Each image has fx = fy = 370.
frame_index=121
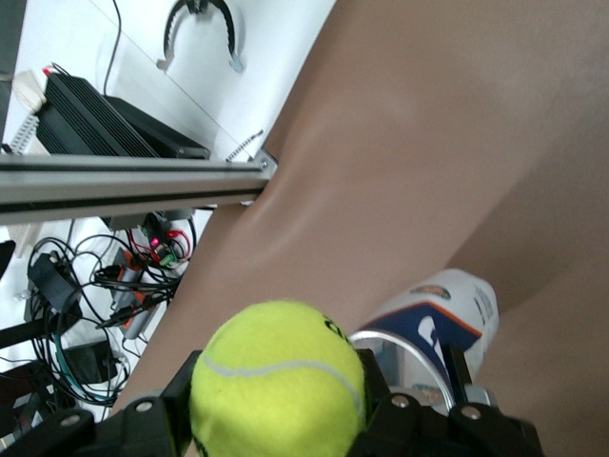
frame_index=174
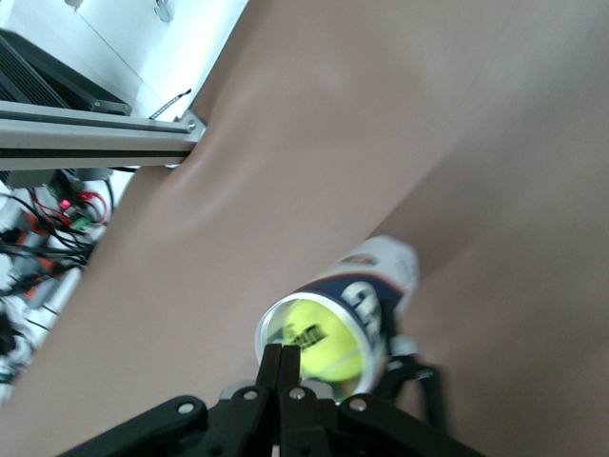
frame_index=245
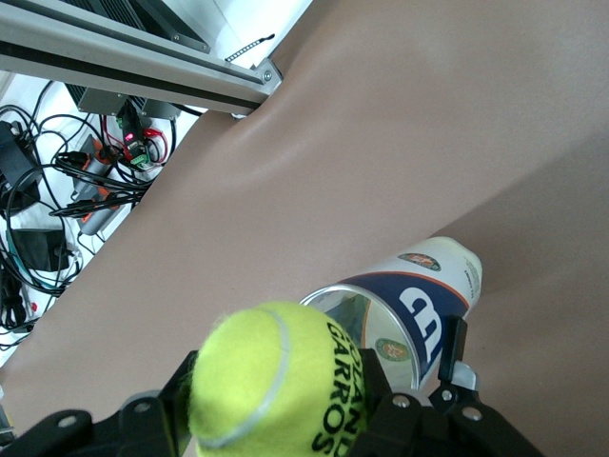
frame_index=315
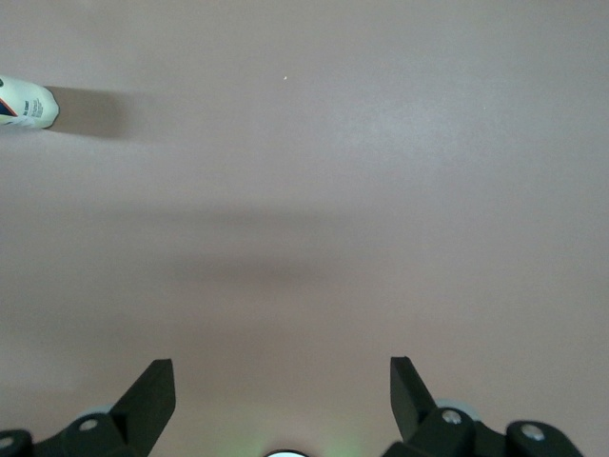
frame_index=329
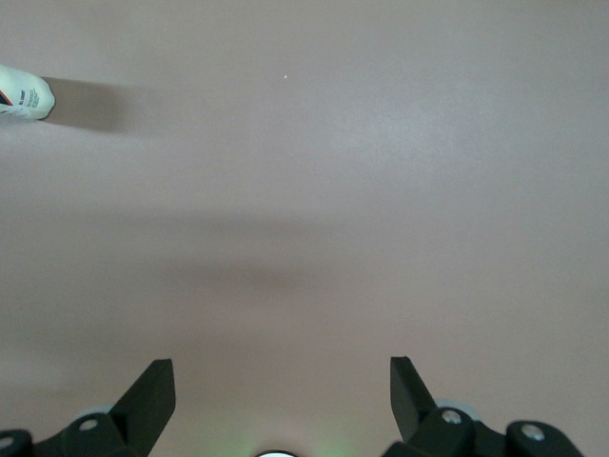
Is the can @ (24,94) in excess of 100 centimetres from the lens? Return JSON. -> {"answer": false}
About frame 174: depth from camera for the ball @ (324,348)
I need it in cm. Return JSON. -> {"answer_cm": 19.8}
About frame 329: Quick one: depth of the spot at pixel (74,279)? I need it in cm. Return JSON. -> {"answer_cm": 66.9}
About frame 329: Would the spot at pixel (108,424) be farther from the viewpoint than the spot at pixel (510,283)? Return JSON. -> {"answer": false}
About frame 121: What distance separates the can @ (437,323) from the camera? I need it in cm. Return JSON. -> {"answer_cm": 21.1}
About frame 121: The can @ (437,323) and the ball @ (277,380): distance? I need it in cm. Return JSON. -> {"answer_cm": 13.2}
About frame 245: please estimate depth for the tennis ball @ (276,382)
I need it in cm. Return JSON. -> {"answer_cm": 11.4}
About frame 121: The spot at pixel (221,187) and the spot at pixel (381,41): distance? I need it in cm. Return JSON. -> {"answer_cm": 23.6}
